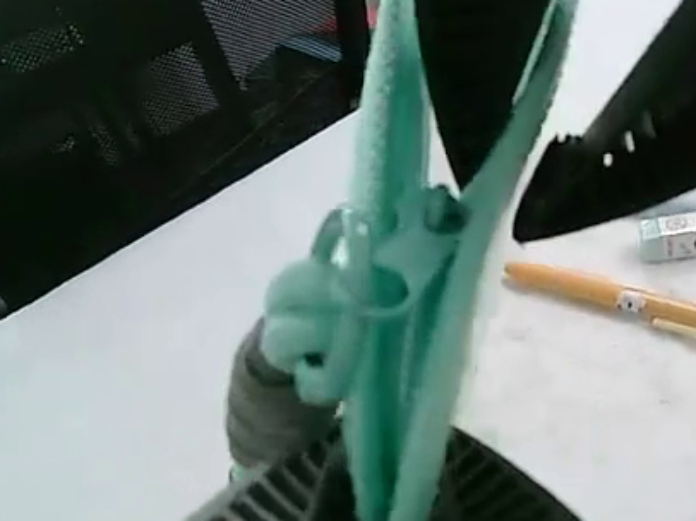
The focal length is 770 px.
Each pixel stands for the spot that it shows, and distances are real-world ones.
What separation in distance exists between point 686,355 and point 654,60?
0.227m

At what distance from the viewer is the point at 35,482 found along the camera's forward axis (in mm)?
403

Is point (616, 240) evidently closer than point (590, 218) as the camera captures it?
No

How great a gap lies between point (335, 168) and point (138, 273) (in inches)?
5.54

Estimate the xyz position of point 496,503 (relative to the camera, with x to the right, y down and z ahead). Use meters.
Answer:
(0.019, 0.030, 0.095)

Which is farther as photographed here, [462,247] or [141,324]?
[141,324]

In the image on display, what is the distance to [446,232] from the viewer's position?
4.23 inches

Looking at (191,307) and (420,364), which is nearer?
(420,364)

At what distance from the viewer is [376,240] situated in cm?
10.8

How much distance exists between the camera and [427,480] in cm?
10.6

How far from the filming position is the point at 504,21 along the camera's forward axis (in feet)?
0.345

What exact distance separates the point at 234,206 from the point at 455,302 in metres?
0.424

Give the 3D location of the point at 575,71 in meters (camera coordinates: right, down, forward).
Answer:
(0.142, -0.118, 0.474)

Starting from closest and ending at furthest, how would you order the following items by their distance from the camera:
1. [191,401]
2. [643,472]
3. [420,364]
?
[420,364], [643,472], [191,401]

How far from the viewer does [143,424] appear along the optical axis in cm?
40.2

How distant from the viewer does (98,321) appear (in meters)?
0.484

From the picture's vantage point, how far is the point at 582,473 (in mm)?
279

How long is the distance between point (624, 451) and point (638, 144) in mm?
201

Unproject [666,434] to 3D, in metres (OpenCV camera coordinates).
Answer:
(0.117, 0.064, 0.276)

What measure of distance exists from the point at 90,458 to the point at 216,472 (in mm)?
82

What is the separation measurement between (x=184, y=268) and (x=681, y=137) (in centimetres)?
41.4

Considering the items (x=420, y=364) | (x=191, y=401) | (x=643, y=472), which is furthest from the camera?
(x=191, y=401)

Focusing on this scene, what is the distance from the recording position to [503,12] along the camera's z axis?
10.4cm
